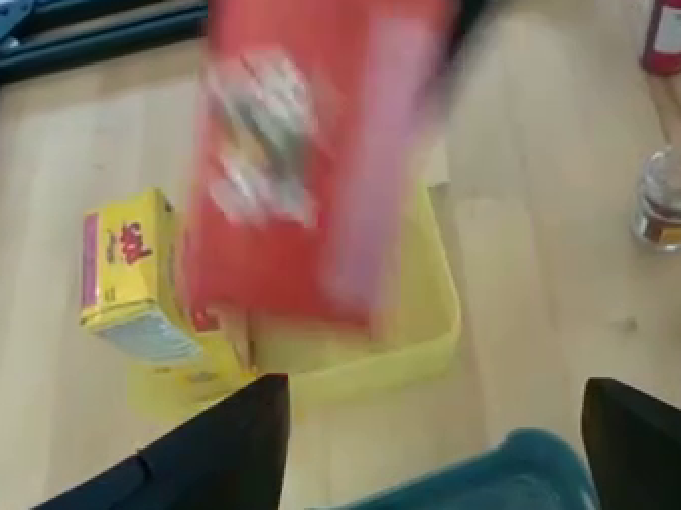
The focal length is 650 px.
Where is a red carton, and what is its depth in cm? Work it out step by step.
Position in the image: (331, 21)
Opposite edges: (204, 115), (407, 160)
Apparent span = sqrt((407 - 204)^2 + (160 - 115)^2) = 208 px
True span: about 3.9 cm
Depth = focal length * true span / apparent span = 650 * 3.9 / 208 = 12.2 cm
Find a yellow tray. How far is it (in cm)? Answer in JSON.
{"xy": [365, 361], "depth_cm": 33.3}
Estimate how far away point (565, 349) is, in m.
0.378
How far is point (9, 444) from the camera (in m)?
0.430
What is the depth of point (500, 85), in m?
0.465
